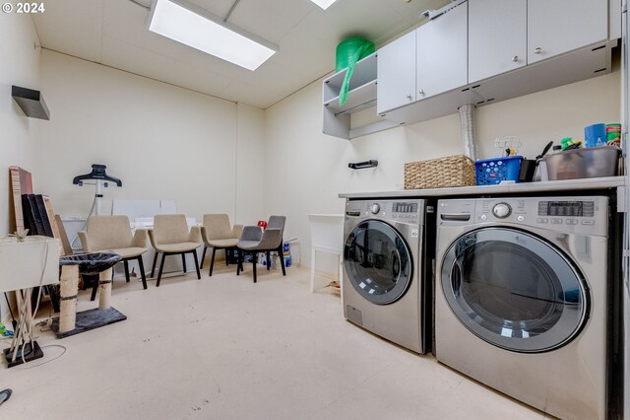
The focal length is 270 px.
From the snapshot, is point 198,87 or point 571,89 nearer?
point 571,89

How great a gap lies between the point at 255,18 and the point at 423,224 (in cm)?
252

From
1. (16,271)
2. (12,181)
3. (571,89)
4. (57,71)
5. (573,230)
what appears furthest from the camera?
(57,71)

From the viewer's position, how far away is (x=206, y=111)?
4344 mm

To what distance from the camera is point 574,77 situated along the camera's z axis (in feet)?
5.58

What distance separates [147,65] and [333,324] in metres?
3.92

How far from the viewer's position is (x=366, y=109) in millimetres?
3105

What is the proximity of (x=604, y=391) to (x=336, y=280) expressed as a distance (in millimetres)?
2444

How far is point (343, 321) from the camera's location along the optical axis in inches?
85.0

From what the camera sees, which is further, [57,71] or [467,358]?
[57,71]

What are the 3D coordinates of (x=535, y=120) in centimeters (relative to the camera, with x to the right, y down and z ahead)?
(157, -64, 191)

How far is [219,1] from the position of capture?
240 cm

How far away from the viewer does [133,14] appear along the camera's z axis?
8.45 feet

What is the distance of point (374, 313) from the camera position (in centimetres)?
189

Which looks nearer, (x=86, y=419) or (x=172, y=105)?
(x=86, y=419)

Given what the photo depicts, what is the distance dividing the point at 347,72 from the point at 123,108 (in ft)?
10.2

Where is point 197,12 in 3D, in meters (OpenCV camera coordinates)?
(-1.08, -1.82, 2.45)

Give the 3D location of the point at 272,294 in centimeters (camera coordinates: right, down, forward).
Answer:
(-45, 88, 279)

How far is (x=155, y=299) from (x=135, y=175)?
6.46 feet

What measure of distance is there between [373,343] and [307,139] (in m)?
2.94

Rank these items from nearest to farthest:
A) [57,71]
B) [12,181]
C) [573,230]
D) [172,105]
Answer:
1. [573,230]
2. [12,181]
3. [57,71]
4. [172,105]

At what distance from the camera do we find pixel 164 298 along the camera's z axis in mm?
2652

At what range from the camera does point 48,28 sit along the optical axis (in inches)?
110
